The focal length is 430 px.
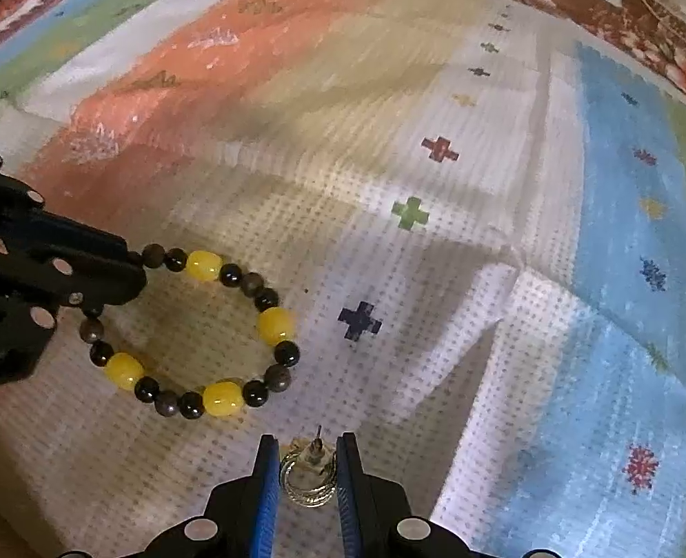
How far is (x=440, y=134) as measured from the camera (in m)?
0.226

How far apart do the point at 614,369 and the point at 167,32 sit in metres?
0.378

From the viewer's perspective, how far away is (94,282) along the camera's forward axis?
0.404 ft

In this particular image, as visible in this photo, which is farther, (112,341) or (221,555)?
(112,341)

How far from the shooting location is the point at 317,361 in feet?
0.505

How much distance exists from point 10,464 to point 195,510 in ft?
0.282

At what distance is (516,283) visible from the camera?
0.564 feet

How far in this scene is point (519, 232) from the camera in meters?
0.193

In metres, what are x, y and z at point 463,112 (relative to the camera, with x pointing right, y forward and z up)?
(0.074, 0.242, 0.105)

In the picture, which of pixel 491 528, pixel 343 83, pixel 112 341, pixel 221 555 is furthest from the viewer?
pixel 343 83

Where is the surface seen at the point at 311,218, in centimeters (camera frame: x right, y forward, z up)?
(-1.4, 18.7, 2.7)

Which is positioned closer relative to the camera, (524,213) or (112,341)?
(112,341)

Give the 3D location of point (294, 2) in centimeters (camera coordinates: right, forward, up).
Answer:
(-3.8, 32.2, 25.2)

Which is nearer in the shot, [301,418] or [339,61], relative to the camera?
[301,418]

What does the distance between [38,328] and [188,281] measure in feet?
0.298

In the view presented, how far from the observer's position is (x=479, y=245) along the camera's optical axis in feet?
0.596

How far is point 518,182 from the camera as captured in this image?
0.213 m

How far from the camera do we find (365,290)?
17.0 cm

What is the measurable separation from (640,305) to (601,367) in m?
0.057

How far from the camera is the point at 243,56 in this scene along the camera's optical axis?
267 millimetres

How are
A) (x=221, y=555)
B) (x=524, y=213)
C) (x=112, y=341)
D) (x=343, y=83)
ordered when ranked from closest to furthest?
(x=221, y=555) < (x=112, y=341) < (x=524, y=213) < (x=343, y=83)

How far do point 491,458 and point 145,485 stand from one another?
126 mm

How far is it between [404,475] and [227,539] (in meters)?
0.078
